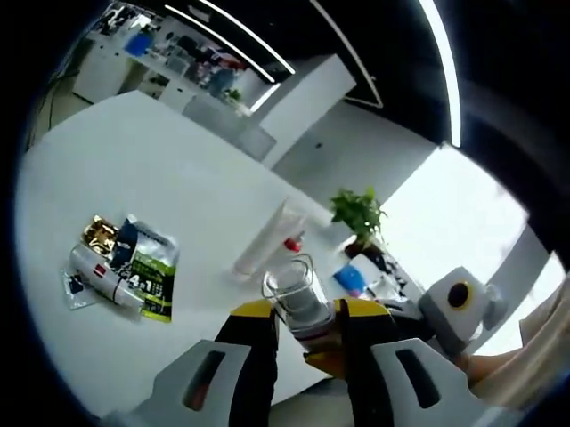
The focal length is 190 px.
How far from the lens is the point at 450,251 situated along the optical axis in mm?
1734

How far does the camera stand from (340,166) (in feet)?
9.583

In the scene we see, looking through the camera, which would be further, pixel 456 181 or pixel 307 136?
pixel 307 136

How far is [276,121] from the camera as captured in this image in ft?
8.092

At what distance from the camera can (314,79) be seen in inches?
85.87

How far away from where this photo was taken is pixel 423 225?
6.687 feet

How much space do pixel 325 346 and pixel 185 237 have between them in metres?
0.322

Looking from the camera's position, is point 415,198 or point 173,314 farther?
point 415,198

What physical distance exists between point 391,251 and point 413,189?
88.2cm

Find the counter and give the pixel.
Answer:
[134,168]

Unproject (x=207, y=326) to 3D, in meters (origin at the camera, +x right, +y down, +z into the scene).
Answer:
(-0.139, 0.156, 0.214)

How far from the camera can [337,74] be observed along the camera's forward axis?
2.211 m

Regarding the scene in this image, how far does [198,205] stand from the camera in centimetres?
40.5

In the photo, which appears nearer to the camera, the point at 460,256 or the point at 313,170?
the point at 460,256

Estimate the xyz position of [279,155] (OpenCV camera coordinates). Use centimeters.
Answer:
(-40.3, -103.8, 293.4)

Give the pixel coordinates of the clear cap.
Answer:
(292, 287)

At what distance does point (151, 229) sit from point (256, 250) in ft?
0.644

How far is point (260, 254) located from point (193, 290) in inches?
5.10

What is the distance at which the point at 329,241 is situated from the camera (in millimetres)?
997
